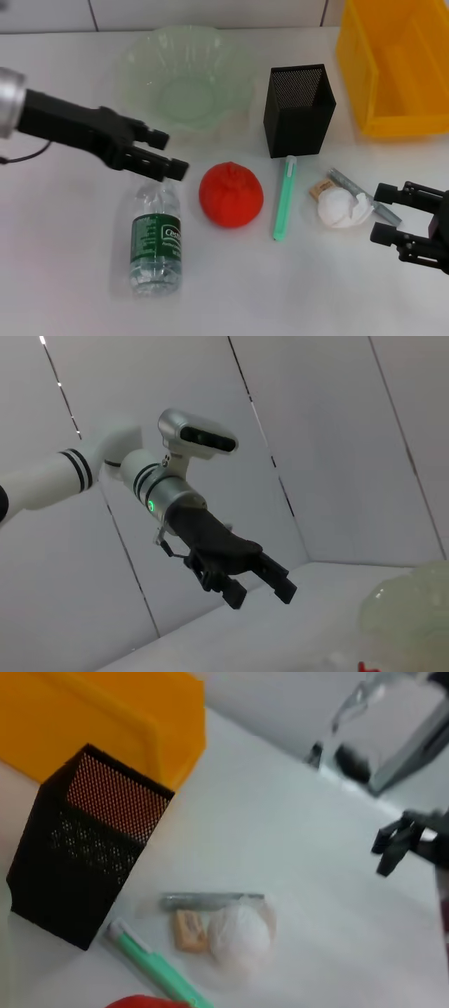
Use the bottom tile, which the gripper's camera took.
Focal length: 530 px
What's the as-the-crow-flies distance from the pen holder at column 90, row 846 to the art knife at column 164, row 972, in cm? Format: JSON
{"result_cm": 11.6}
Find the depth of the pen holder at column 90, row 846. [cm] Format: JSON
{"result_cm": 31.7}
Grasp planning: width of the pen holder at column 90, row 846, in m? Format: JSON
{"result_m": 0.069}
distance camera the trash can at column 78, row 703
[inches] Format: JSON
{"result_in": 16.6}
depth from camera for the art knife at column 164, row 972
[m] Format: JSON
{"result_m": 0.374}
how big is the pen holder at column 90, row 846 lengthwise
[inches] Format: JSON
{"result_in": 4.9}
